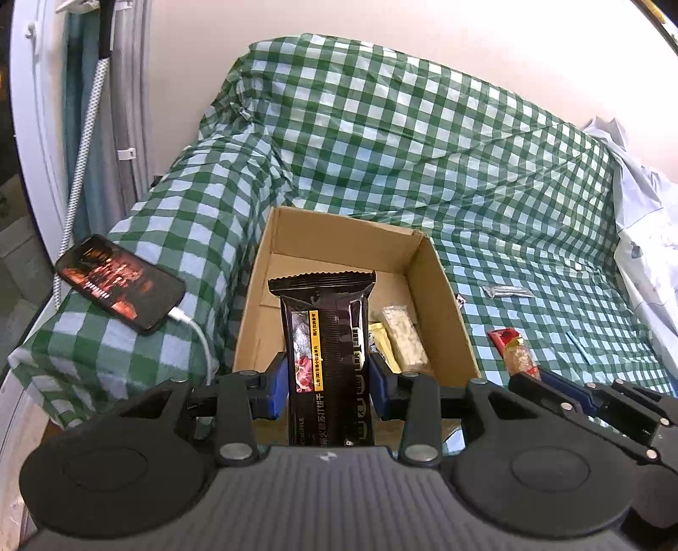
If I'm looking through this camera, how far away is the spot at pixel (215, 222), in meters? 0.425 metres.
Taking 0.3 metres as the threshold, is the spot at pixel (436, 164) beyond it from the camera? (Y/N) Y.
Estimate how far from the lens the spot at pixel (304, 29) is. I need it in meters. 0.667 metres.
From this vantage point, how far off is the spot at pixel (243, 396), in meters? 0.082 metres.
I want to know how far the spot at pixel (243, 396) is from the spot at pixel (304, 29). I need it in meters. 0.945 metres.
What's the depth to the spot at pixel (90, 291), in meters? 0.255 metres.
